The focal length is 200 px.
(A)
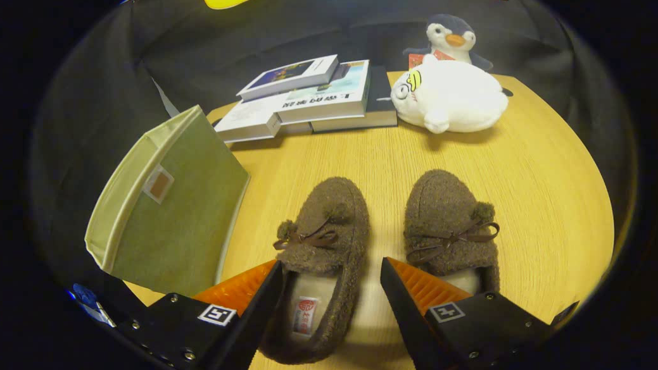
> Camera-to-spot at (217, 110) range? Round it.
70cm
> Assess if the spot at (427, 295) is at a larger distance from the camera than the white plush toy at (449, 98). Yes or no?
no
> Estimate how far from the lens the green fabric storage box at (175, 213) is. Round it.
19cm
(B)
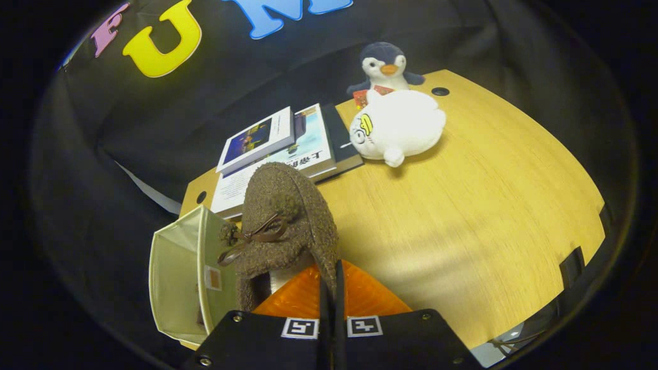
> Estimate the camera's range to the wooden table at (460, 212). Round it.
29cm
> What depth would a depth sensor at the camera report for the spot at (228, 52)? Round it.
42cm
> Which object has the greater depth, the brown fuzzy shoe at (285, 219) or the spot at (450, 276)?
the spot at (450, 276)
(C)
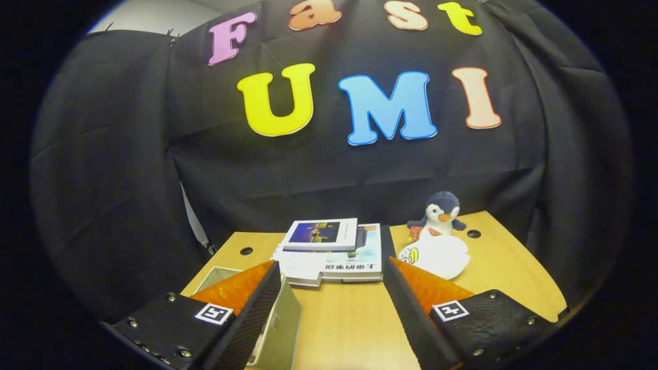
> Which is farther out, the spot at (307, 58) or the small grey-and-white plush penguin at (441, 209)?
the spot at (307, 58)
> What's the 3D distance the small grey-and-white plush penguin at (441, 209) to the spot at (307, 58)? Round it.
70cm
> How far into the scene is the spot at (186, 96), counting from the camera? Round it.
64cm
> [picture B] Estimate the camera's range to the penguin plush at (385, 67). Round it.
34cm
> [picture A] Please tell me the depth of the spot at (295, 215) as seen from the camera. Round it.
27cm
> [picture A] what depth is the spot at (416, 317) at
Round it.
7cm
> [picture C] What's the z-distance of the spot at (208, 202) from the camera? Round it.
81cm
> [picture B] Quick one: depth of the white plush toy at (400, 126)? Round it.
33cm
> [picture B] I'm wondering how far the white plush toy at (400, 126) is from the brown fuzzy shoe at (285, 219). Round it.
28cm
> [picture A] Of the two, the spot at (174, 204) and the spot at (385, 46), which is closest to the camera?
the spot at (174, 204)
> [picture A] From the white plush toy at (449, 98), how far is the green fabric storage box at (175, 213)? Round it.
40cm
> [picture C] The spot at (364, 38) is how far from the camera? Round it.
52cm
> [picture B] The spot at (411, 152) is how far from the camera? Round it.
35cm
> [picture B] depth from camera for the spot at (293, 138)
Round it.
45cm
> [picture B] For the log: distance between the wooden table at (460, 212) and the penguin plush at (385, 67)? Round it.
35cm
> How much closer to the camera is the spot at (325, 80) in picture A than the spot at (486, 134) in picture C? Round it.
22cm
